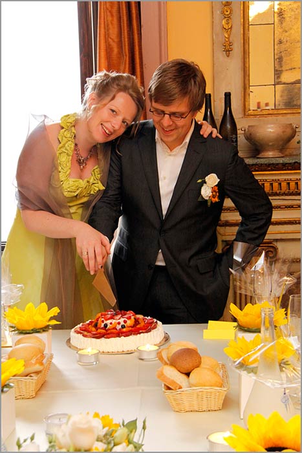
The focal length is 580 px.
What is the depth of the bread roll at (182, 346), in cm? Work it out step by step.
Endpoints: (166, 358), (196, 347)
Real size ≈ 8.0 cm
Size in the image = √((196 − 166)² + (358 − 347)²) = 32 px
Distance = focal length × real size / size in the image = 580 × 8.0 / 32 = 145.0 cm
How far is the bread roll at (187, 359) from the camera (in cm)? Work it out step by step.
Endpoints: (169, 361), (201, 361)
Real size ≈ 7.4 cm
Size in the image = 201 − 169 = 32 px
Distance = focal length × real size / size in the image = 580 × 7.4 / 32 = 134.1 cm
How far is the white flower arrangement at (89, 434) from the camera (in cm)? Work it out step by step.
Endpoints: (16, 440), (144, 440)
Real size ≈ 19.1 cm
Size in the image = 144 − 16 = 128 px
Distance = focal length × real size / size in the image = 580 × 19.1 / 128 = 86.5 cm
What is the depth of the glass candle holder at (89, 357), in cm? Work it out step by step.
Endpoints: (76, 356), (99, 356)
Real size ≈ 6.4 cm
Size in the image = 99 − 76 = 23 px
Distance = focal length × real size / size in the image = 580 × 6.4 / 23 = 161.4 cm
